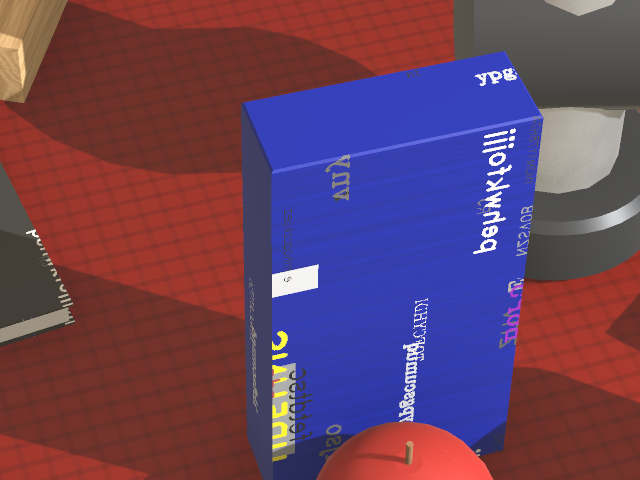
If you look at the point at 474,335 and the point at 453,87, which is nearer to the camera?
the point at 453,87

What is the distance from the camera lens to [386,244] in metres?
0.707

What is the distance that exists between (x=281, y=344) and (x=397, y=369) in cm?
5.3

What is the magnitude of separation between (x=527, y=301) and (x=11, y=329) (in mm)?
216

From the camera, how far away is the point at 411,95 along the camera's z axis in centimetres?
69.3

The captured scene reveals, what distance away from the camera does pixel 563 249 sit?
860 mm

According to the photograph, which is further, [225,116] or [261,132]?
[225,116]

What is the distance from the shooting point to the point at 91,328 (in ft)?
2.807

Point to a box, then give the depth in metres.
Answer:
(385, 257), 0.711 metres

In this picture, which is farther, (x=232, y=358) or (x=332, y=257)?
(x=232, y=358)

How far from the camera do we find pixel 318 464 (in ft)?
2.564

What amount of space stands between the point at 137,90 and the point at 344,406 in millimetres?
257

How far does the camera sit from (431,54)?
0.983 meters

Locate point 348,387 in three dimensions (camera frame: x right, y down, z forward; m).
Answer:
(0.010, 0.054, 0.755)

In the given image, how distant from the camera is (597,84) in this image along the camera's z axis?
812 millimetres

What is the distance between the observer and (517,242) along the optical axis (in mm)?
727

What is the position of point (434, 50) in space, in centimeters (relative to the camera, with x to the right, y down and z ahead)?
(5.5, -9.1, 98.5)

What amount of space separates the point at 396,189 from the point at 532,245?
18.3 cm
